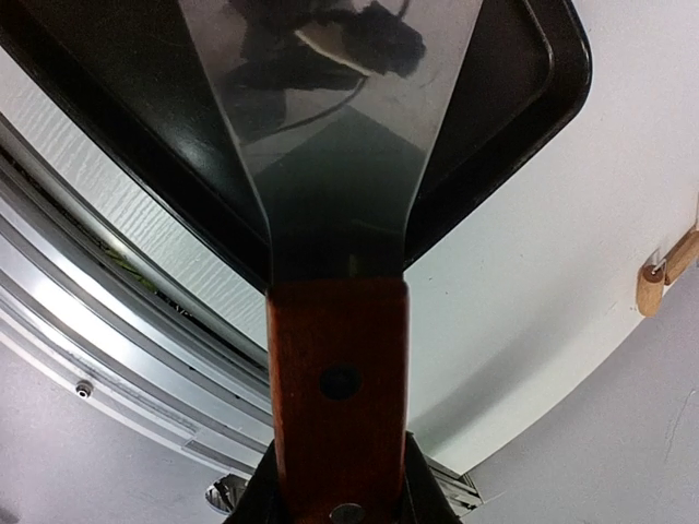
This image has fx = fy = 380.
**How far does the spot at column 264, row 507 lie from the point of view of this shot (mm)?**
Approx. 63 mm

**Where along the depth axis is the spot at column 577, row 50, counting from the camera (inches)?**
Approx. 6.7 in

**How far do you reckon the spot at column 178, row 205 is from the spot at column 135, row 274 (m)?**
Approx. 0.062 m

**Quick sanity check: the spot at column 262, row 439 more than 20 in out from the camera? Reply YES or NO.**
NO

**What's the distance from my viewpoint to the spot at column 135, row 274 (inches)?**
Approx. 7.5 in

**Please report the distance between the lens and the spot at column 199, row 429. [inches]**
Approx. 9.2 in

